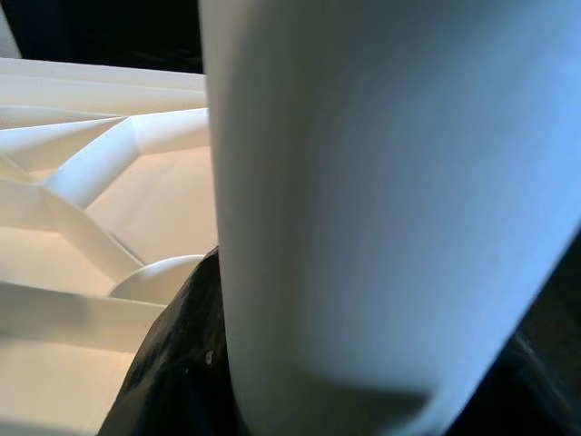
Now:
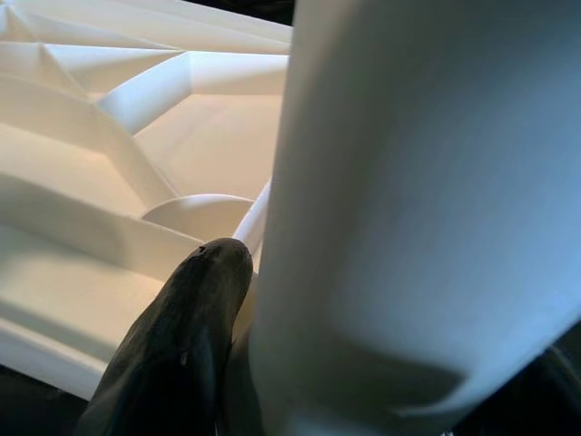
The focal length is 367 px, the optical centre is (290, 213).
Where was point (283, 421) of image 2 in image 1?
out of view
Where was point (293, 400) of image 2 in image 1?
out of view
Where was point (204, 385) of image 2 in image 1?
out of view
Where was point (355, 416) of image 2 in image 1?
out of view
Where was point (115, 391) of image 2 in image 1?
out of view
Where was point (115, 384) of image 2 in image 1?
out of view
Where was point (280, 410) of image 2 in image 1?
out of view
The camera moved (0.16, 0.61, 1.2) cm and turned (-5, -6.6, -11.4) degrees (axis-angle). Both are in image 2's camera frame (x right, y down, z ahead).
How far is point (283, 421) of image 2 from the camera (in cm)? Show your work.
In image 1: out of view, so can't triangulate
Estimated depth ≈ 6.2 cm
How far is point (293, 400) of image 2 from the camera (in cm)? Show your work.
In image 1: out of view, so can't triangulate
Estimated depth ≈ 5.9 cm
